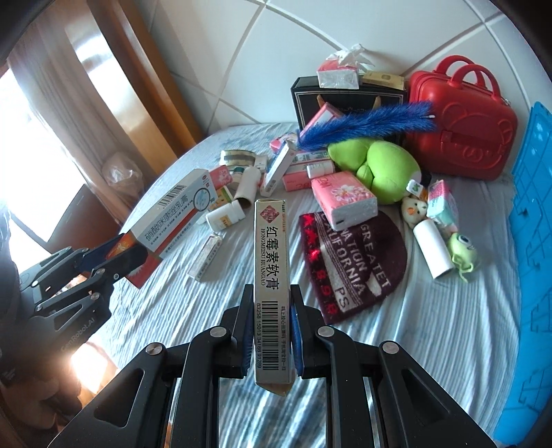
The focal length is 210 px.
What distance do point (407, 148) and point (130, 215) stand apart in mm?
805

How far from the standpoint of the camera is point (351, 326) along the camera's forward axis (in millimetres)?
267

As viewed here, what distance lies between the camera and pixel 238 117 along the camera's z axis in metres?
0.677

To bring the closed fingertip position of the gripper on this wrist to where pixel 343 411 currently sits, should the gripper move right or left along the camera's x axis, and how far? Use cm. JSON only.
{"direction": "right", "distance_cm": 1.8}

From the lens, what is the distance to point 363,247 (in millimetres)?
313

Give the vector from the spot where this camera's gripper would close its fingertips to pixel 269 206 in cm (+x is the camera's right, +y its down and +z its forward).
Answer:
(-0.2, -5.4, 0.3)

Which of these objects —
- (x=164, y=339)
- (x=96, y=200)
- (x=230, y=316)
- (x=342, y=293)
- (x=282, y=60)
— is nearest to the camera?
(x=230, y=316)

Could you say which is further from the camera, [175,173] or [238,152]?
[175,173]

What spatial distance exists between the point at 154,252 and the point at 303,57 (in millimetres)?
563

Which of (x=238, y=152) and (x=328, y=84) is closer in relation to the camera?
(x=328, y=84)

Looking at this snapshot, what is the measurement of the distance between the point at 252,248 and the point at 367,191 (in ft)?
0.734

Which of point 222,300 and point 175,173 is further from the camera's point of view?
point 175,173

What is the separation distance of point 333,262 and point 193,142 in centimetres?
70.1

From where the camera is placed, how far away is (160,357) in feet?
0.199

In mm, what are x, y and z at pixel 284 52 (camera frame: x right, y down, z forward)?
(34, -487, 412)

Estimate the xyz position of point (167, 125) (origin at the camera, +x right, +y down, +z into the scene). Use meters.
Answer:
(-0.408, -0.430, 0.684)

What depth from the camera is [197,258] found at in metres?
0.392

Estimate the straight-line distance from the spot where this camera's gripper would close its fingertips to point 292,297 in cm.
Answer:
2.2

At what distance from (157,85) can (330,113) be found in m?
0.611

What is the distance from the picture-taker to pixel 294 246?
0.365 metres

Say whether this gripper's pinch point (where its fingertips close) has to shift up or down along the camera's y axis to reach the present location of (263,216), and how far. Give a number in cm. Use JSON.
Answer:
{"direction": "up", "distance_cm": 4.8}

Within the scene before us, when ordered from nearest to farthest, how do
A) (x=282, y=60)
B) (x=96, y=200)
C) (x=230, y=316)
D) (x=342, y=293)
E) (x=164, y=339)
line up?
(x=230, y=316) < (x=342, y=293) < (x=164, y=339) < (x=282, y=60) < (x=96, y=200)

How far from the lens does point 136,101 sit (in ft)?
1.844

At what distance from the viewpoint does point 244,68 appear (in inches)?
19.42

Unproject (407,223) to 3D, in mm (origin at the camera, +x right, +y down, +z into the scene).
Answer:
(238, -21, 320)

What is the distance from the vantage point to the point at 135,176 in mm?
1037

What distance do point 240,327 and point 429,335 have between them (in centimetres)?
29.3
